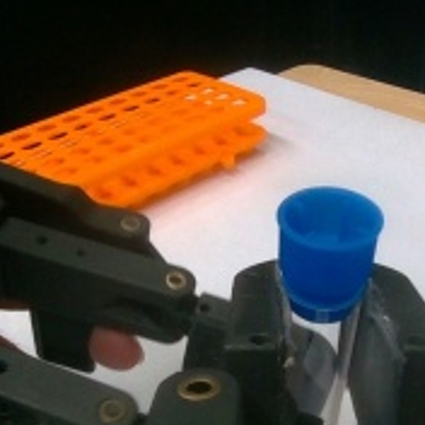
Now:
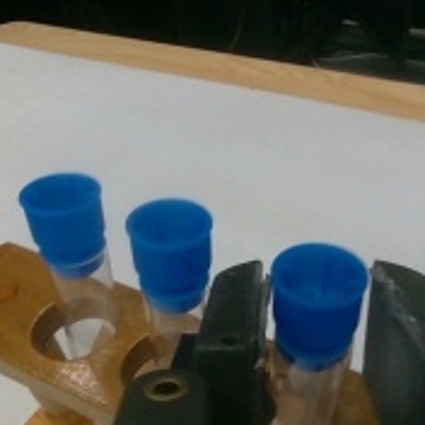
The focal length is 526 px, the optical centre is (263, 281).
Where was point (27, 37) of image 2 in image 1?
[324, 81]
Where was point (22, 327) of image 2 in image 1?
out of view
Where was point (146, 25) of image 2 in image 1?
[388, 65]
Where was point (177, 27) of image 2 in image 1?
[418, 71]
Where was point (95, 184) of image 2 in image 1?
out of view
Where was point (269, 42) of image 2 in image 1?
out of view
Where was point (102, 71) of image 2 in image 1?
[412, 128]
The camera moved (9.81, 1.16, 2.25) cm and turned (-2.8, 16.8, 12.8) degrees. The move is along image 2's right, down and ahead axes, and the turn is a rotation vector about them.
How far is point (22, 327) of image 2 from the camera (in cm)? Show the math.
In image 1: out of view, so can't triangulate
Depth by eye ≈ 13.5 cm
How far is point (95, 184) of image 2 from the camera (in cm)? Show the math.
In image 1: out of view, so can't triangulate
Depth by eye ≈ 11.1 cm
